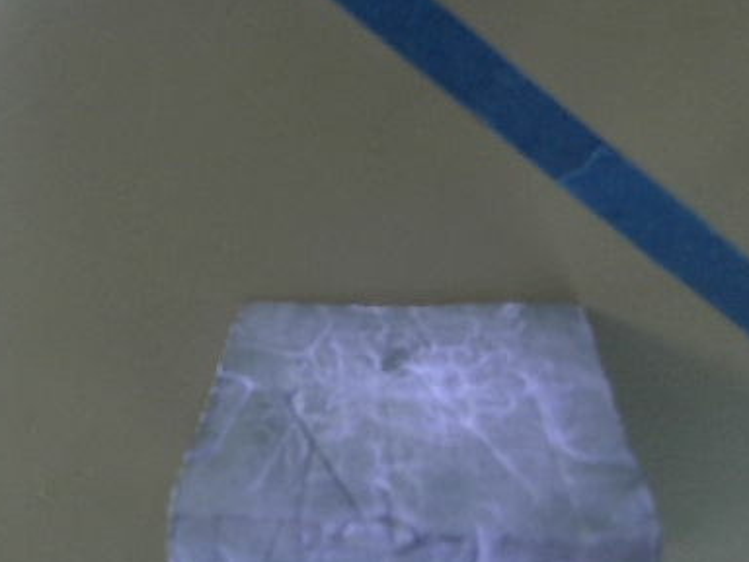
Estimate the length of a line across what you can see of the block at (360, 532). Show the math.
Real span: about 6.2 cm
Endpoints: (170, 532), (660, 532)
Span in pixels = 660 - 170 = 490 px
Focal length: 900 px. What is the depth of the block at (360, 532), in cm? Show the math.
Distance = focal length * real span / span in pixels = 900 * 6.2 / 490 = 11.4 cm
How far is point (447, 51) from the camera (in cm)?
14.2
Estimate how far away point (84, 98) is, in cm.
15.4
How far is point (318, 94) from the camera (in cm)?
14.8
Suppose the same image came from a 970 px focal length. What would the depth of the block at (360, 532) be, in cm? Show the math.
Distance = focal length * real span / span in pixels = 970 * 6.2 / 490 = 12.3 cm
